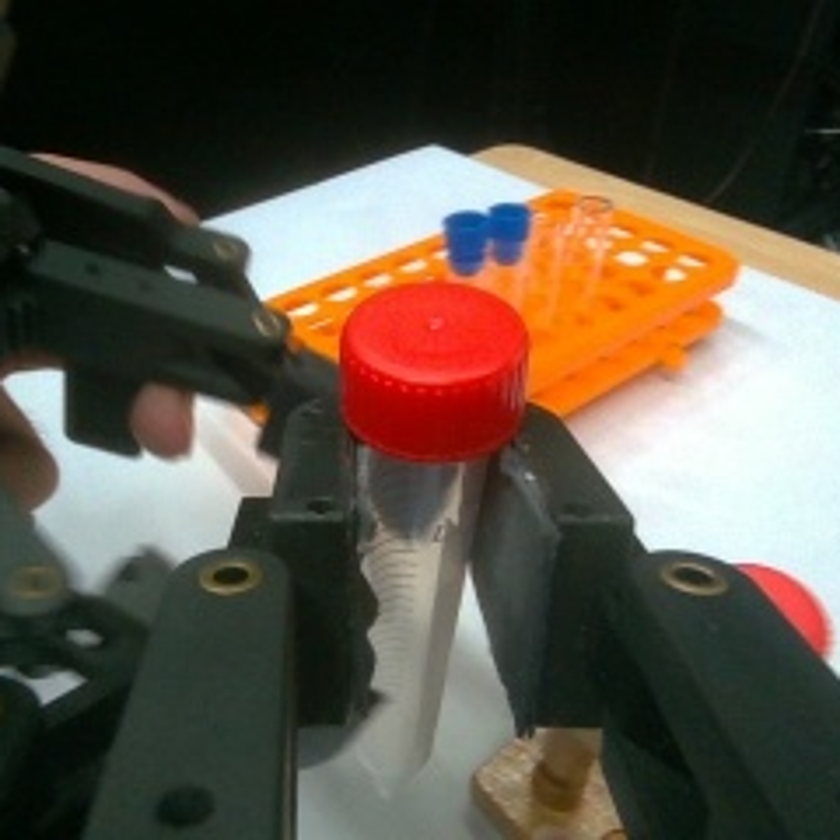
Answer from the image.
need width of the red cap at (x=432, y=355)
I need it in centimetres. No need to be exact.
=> 2 centimetres
